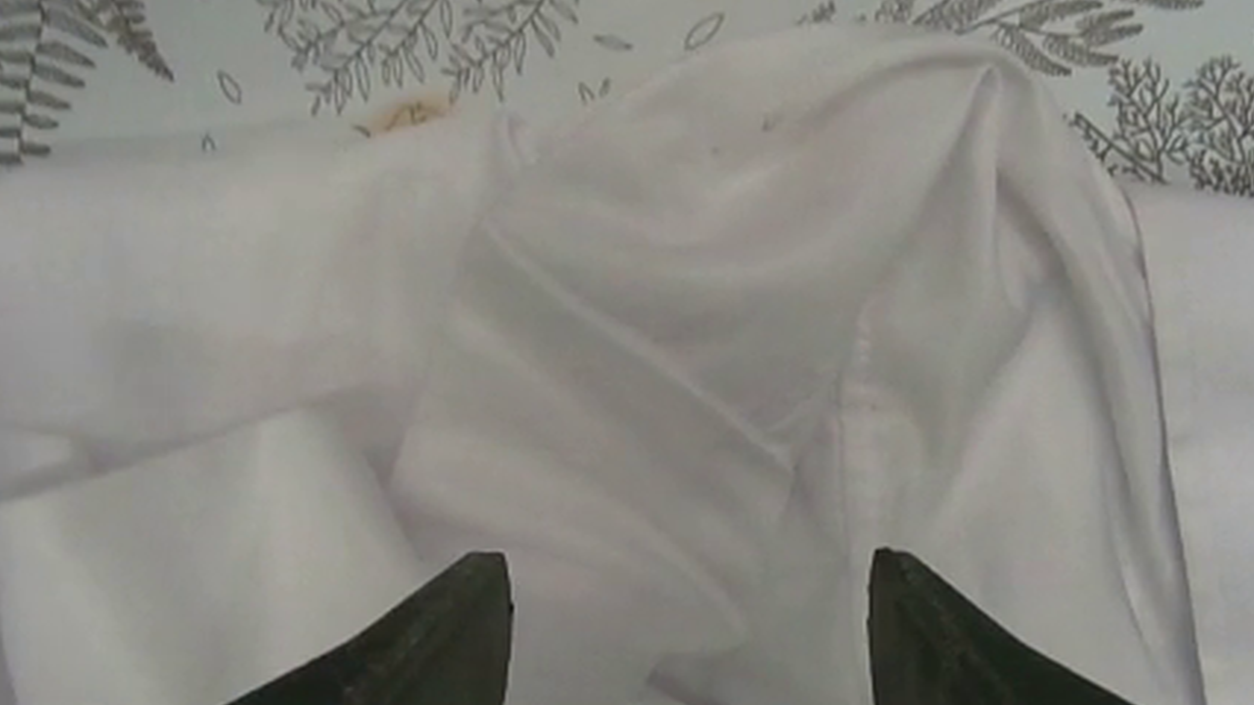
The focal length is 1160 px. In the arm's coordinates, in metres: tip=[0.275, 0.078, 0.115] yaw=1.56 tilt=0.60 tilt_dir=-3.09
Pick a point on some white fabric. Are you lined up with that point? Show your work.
White fabric: pixel (750, 324)
Going straight down, the gripper lands at: (704, 442)
Gap right in the picture ≈ 0.008 m
Gap up in the picture ≈ 0.022 m
Picture right, in the arm's axes = (cos(yaw), sin(yaw)) = (cos(1.56), sin(1.56)) = (0.011, 1.000)
Picture up, in the arm's axes = (-sin(yaw), cos(yaw)) = (-1.000, 0.011)
Move = gap right × picture right + gap up × picture up = 0.008 × (0.011, 1.000) + 0.022 × (-1.000, 0.011) = (-0.022, 0.008) m
New position = tip + move = (0.275, 0.078) + (-0.022, 0.008) = (0.253, 0.086) m
Distance to move = √((-0.022)² + 0.008²) = 0.023 m
Lined up (within 0.02 m)? 0.023 ≥ 0.02, so no
